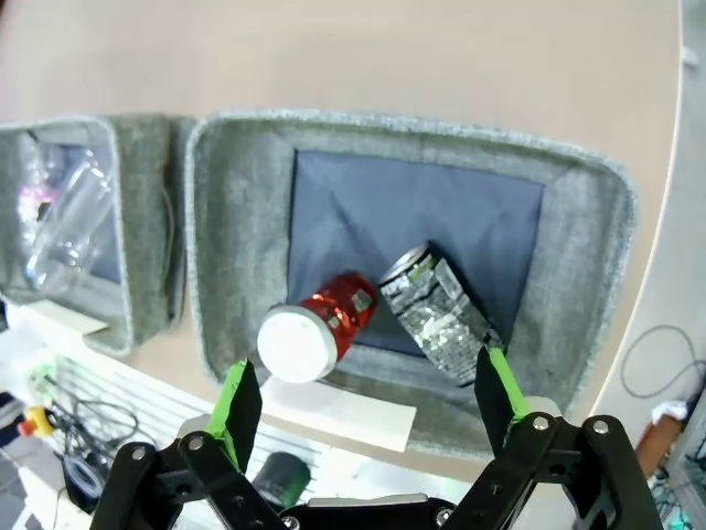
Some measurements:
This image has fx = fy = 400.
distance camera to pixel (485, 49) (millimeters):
284
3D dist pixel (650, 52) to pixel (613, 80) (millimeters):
54
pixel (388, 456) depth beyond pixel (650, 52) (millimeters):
146
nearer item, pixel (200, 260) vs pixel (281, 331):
pixel (281, 331)
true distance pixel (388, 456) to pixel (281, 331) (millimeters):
240
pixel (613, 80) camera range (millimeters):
262
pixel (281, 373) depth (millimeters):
233
